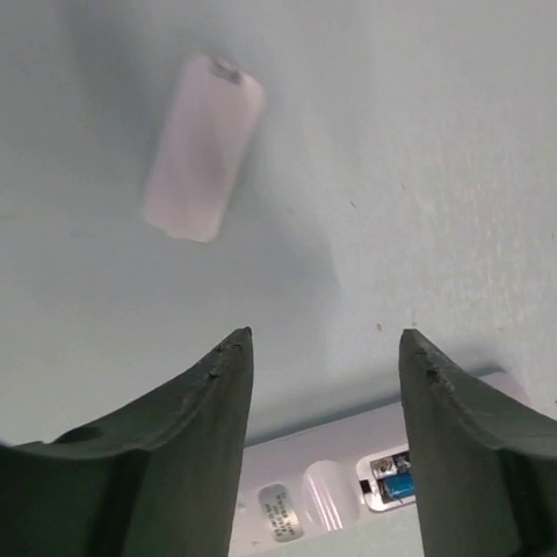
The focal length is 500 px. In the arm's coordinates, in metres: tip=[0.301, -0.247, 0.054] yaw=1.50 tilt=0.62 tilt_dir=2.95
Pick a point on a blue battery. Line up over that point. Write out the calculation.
Blue battery: pixel (398, 484)
Going straight down, the gripper lands at: (318, 299)
Gap right in the image ≈ 0.029 m
Gap up in the image ≈ -0.071 m
Image right, in the arm's axes = (cos(yaw), sin(yaw)) = (cos(1.50), sin(1.50)) = (0.071, 0.997)
Image up, in the arm's axes = (-sin(yaw), cos(yaw)) = (-0.997, 0.071)
Move = gap right × image right + gap up × image up = 0.029 × (0.071, 0.997) + (-0.071) × (-0.997, 0.071) = (0.073, 0.024) m
Target = tip + move = (0.301, -0.247) + (0.073, 0.024) = (0.374, -0.223) m
Distance to move = √(0.073² + 0.024²) = 0.077 m
Lined up to begin with (within 0.02 m)? 0.077 ≥ 0.02, so no
